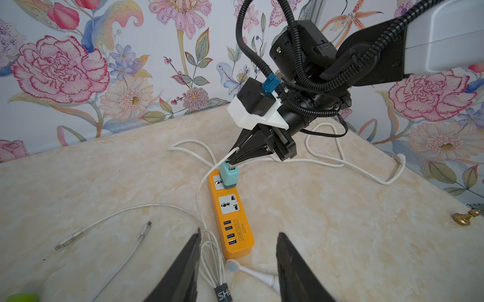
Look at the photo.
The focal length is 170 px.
Operator question: how far should I jog the arm left/right and up/down to center on the toothbrush at (271, 280)?

Lining the jaws up with the toothbrush at (271, 280) requires a translation of 50 mm to the right and 209 mm down.

After going 300 mm forward, am I still short of the teal charger block at (229, 173)?

nope

Say whether the orange power strip at (232, 222) is less than 300 mm from the pincer tips.

yep

how much further does the gripper need to advance to be level with the toothbrush at (271, 280)

The forward offset of the toothbrush at (271, 280) from the gripper's fingertips along the gripper's axis is 88 mm.

Where is the teal charger block at (229, 173) left-right relative to the gripper fingers, and how far?

The side offset from the fingertips to the teal charger block at (229, 173) works out to 19 mm to the left.

